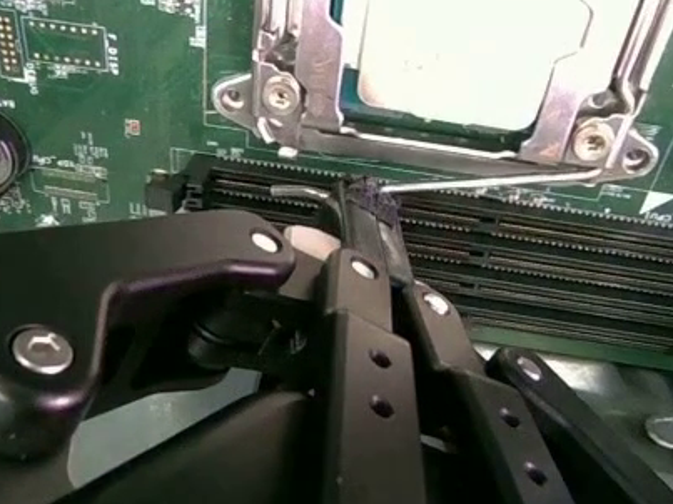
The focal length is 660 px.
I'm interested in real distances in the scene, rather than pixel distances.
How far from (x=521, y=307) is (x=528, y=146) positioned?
0.169ft

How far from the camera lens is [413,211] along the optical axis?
0.166m

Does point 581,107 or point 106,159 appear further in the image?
point 106,159

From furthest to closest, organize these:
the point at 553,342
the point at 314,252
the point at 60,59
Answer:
the point at 553,342 > the point at 60,59 > the point at 314,252

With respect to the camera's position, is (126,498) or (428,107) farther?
(428,107)

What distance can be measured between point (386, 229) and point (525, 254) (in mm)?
47

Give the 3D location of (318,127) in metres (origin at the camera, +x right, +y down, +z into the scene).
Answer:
(-0.004, -0.028, 0.151)

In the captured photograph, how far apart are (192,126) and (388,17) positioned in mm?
56

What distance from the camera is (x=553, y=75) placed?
0.138 metres

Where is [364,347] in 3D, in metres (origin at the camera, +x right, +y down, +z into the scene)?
(0.004, 0.014, 0.095)

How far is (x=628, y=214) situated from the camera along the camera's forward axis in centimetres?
16.3

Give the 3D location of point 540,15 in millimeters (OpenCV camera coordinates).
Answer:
(40, -46, 131)

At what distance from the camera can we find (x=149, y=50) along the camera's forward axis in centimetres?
15.1

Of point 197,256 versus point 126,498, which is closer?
point 126,498

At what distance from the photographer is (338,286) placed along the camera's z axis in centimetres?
11.0

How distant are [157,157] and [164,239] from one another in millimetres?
74

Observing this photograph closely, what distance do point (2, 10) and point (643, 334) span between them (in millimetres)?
180

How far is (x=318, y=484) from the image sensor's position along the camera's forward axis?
69 millimetres

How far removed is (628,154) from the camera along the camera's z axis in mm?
155

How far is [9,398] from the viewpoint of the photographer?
2.53 inches

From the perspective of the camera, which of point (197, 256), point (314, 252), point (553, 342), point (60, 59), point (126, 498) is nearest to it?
point (126, 498)

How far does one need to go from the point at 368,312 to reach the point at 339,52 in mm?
62

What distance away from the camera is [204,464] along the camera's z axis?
0.235ft
